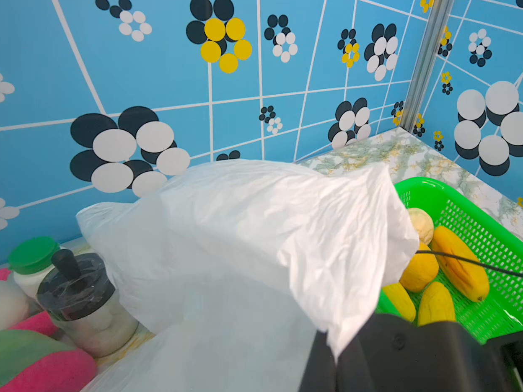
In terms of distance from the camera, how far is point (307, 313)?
96mm

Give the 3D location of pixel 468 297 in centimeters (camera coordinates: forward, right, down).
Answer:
(39.7, 32.7, 15.3)

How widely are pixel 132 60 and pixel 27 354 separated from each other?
341 millimetres

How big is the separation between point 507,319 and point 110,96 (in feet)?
2.243

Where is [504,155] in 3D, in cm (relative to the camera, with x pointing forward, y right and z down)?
(58.0, 61.0, -9.1)

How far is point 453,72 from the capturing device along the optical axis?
24.91 inches

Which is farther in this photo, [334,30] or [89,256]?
[334,30]

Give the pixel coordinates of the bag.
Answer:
[245, 238]

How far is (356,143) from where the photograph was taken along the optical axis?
0.734 m

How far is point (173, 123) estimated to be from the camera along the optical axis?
0.531 metres

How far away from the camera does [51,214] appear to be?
540mm

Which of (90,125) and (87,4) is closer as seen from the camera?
(87,4)

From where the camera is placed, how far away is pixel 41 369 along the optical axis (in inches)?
13.91

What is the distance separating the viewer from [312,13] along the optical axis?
50.7 cm

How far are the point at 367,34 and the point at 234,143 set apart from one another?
37.7cm

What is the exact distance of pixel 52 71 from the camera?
0.429 metres

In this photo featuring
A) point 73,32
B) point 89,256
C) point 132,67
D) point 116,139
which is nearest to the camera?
point 89,256

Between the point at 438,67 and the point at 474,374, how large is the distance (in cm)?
81.2
